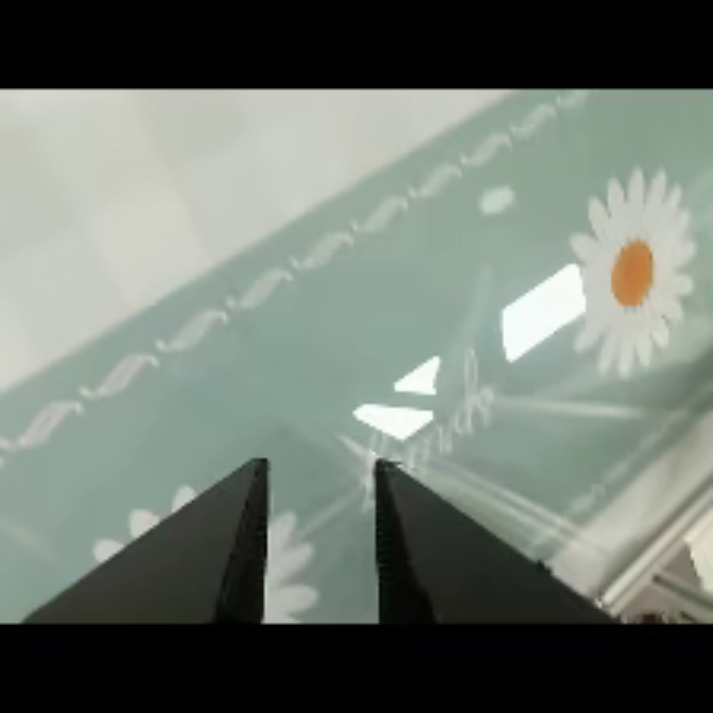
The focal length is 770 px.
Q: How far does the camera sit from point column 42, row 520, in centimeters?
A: 30.0
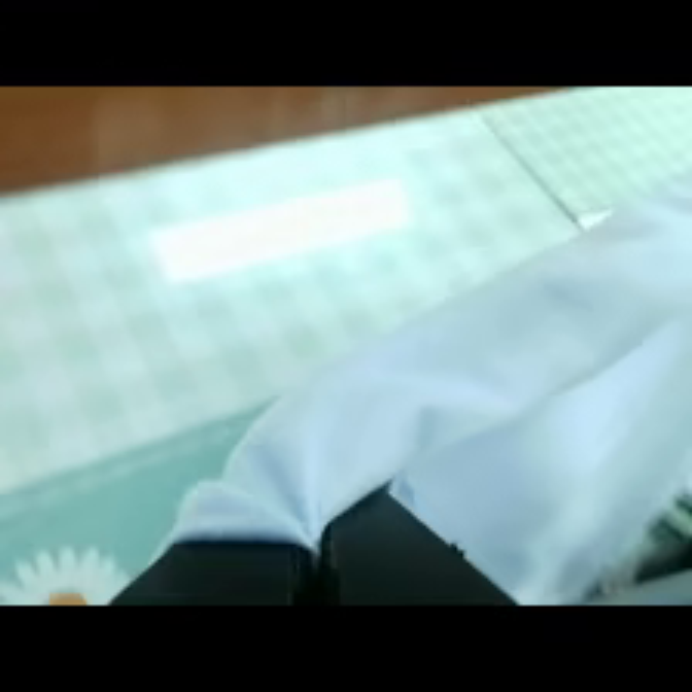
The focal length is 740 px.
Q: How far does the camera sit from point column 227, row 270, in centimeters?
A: 87.4
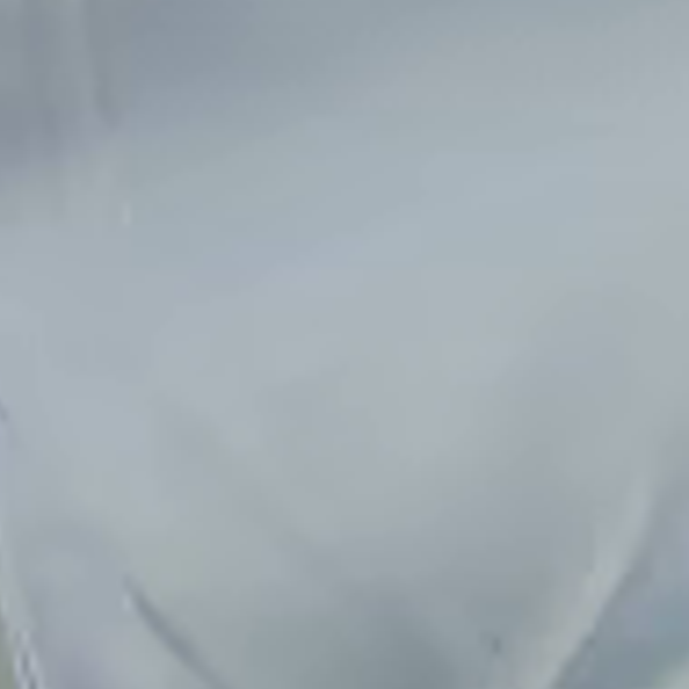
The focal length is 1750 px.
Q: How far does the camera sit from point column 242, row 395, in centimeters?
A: 22.5
